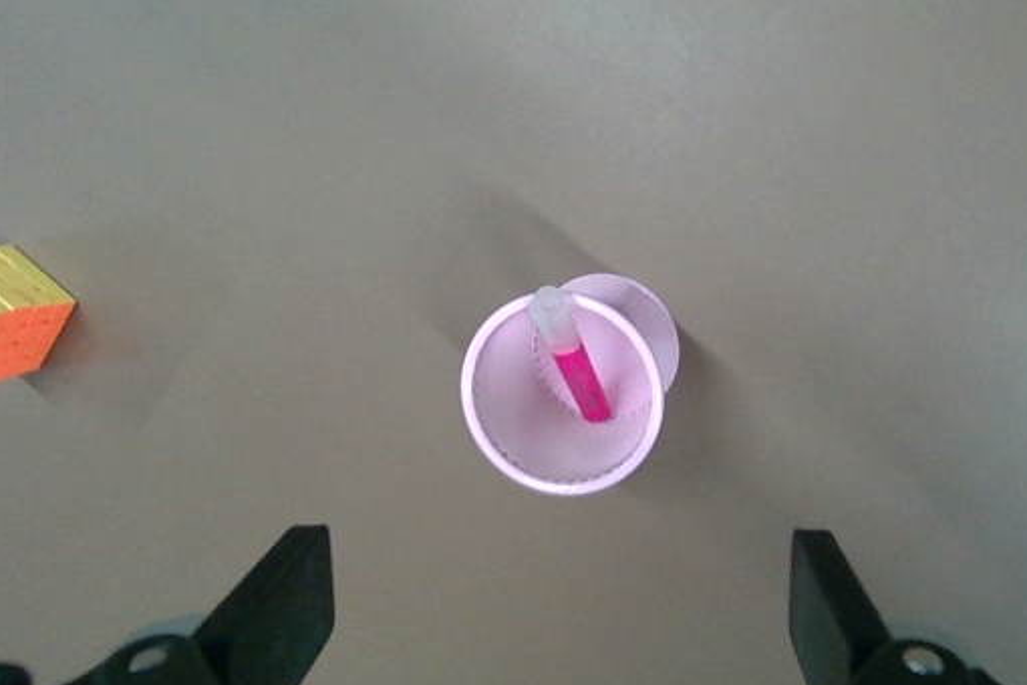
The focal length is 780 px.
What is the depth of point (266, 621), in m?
0.122
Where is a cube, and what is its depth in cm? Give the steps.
Position in the image: (11, 317)
Edge pixels: (18, 250), (18, 375)
Size in the image = 375 − 250 = 125 px
True size ≈ 7.9 cm
Distance from the camera = focal length × true size ÷ size in the image = 780 × 7.9 ÷ 125 = 49.3 cm
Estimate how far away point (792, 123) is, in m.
0.391
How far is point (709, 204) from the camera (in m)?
0.405
